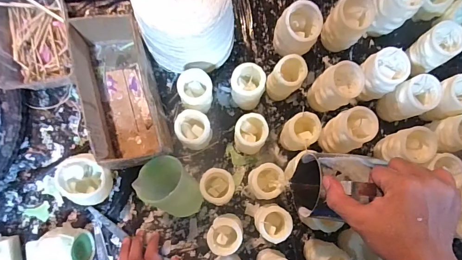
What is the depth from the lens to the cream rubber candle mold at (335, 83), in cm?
57.4
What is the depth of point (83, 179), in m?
0.50
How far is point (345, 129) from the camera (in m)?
0.54
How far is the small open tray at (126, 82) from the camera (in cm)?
53.1
